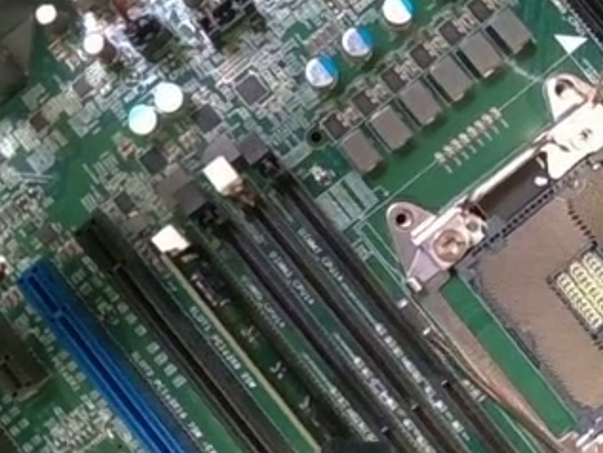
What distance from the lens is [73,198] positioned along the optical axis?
21.1cm

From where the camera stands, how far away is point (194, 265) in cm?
19.9

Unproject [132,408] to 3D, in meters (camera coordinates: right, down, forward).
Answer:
(-0.045, 0.049, 0.204)

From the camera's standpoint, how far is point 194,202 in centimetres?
18.9

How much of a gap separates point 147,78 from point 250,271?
6.1 centimetres

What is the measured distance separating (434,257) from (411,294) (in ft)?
0.04

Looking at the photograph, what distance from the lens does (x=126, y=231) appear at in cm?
21.0

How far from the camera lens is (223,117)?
0.21 m

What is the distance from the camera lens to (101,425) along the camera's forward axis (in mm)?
213

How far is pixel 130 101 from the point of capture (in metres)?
0.21

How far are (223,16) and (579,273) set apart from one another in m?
0.12

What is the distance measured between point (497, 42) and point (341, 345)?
9.3cm

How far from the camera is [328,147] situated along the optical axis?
0.678 ft

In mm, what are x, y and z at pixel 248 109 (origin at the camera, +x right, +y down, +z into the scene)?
(-15, -33, 207)

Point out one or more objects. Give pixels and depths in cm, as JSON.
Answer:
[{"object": "processor socket", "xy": [598, 295], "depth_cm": 20.5}]
